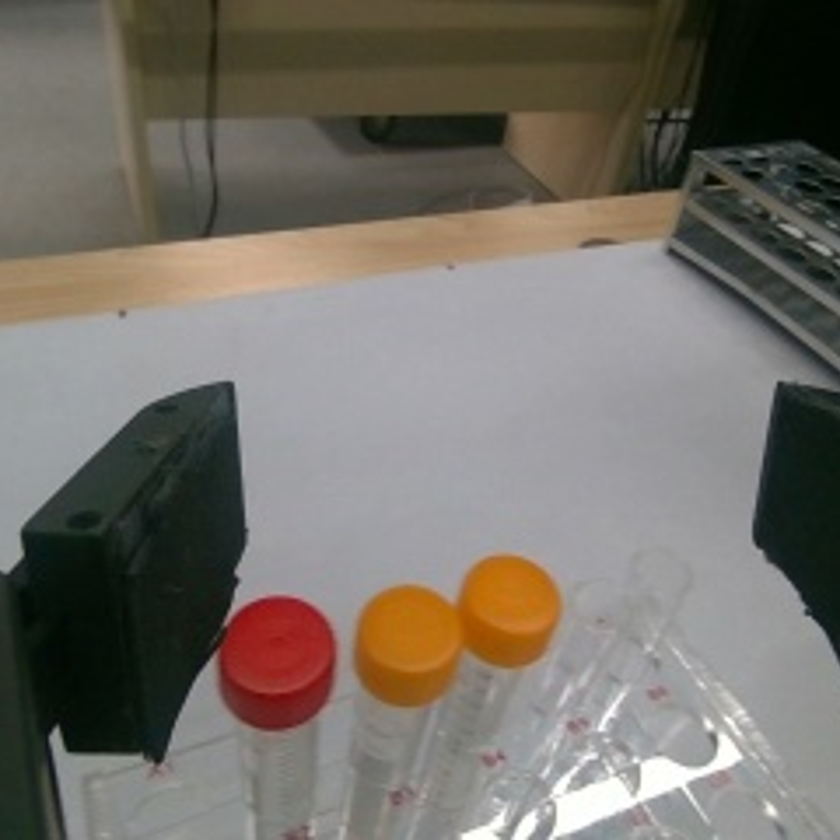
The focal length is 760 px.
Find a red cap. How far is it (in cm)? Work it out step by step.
Position in the image: (278, 656)
Edge pixels: (276, 596), (276, 729)
Apparent size = 729 − 596 = 133 px
Real size ≈ 2.3 cm
Distance = focal length × real size ÷ apparent size = 760 × 2.3 ÷ 133 = 13.1 cm
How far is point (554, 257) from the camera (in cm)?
51.5
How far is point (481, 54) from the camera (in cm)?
159.8
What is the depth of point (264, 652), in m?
0.131
